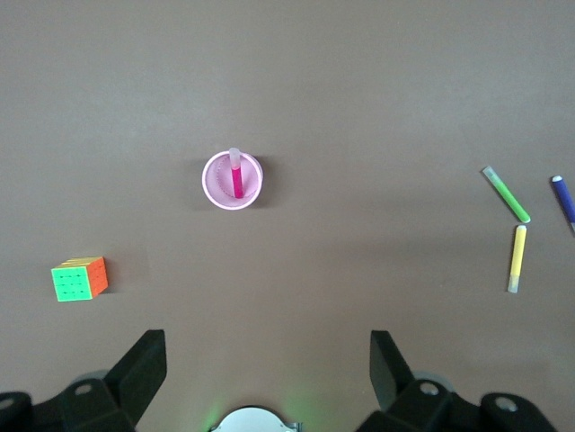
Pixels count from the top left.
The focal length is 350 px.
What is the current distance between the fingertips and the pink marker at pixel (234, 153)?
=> 38.8 centimeters.
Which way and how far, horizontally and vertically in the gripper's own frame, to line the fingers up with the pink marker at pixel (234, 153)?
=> Left by 7.1 centimeters; up by 12.8 centimeters.
